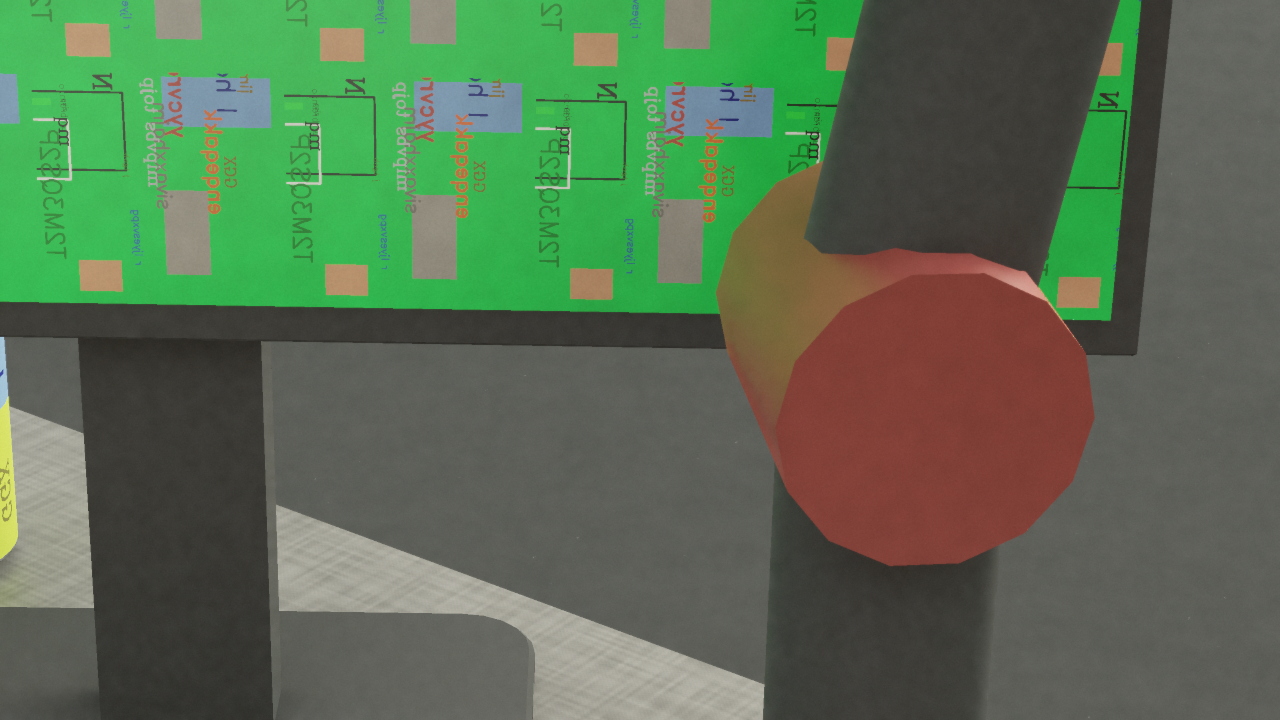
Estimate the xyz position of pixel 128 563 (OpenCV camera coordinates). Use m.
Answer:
(-0.159, 0.063, 0.895)

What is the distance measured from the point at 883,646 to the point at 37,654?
34.9cm

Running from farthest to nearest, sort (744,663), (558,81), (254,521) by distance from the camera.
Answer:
(744,663) → (254,521) → (558,81)

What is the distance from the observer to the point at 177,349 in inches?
34.10

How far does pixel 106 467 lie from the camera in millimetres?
882

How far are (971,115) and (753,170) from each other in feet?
0.540

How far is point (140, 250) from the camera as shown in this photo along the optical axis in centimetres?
84.3

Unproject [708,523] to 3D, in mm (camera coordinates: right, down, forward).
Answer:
(59, 140, 2466)

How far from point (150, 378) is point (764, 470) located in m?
1.717

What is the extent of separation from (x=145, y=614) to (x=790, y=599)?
254mm

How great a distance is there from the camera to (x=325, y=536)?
1.065 m

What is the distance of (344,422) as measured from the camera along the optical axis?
103.82 inches

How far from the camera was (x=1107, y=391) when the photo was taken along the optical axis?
2.741 metres

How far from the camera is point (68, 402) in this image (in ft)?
8.738

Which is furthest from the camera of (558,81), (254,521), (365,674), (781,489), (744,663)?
(744,663)

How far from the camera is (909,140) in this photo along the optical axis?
2.241 ft

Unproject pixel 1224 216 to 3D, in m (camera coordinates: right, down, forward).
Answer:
(0.648, -0.159, 3.187)

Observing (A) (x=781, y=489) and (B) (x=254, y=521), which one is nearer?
(A) (x=781, y=489)

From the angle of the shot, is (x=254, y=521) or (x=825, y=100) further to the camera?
(x=254, y=521)

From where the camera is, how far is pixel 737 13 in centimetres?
81.6

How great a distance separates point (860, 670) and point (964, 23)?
17.2cm

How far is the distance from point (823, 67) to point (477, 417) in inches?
72.74
